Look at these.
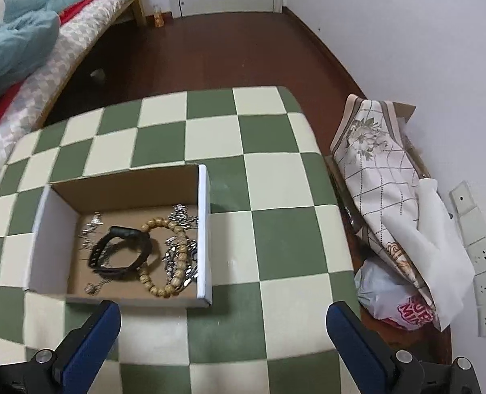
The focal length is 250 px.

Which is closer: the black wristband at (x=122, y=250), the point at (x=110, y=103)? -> The black wristband at (x=122, y=250)
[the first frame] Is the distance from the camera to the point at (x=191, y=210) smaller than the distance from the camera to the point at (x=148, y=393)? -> Nope
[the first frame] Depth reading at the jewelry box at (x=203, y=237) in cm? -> 19.0cm
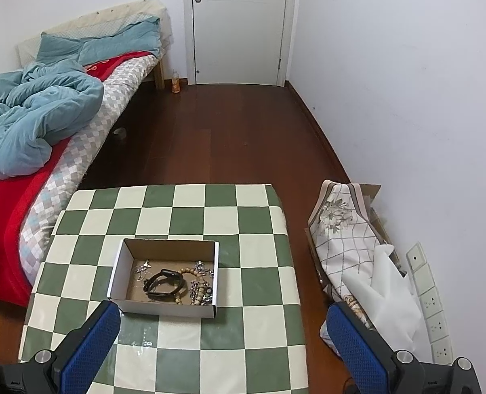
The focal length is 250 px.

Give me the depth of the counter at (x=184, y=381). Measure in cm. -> 31.7cm
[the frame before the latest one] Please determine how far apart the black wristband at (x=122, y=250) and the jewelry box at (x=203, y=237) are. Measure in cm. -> 12.6cm
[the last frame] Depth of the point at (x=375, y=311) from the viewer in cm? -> 58.5cm
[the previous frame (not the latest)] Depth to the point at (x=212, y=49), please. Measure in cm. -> 134.7cm
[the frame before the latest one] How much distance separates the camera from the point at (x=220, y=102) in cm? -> 38.0cm
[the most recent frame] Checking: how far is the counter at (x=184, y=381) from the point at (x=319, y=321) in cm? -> 66.1cm
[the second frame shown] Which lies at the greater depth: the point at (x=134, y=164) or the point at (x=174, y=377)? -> The point at (x=134, y=164)
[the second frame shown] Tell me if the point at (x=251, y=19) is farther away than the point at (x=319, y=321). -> Yep
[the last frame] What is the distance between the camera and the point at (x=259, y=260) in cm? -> 49.3cm
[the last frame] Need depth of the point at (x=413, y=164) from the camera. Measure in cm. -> 76.7cm
